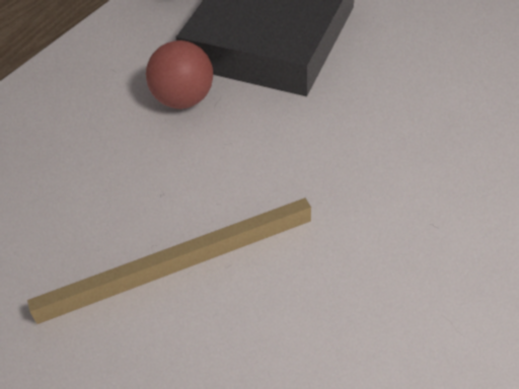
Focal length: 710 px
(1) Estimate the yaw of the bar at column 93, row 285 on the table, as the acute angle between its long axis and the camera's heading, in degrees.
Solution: Approx. 70°
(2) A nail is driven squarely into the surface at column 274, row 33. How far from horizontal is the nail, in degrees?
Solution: Approx. 90°
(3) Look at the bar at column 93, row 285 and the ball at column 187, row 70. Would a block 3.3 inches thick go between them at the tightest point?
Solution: Yep
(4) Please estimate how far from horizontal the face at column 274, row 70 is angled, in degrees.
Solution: Approx. 90°
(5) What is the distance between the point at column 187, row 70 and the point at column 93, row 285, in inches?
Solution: Approx. 7.6 inches
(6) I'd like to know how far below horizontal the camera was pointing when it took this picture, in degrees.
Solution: Approx. 50°
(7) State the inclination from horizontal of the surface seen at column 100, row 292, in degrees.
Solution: Approx. 89°
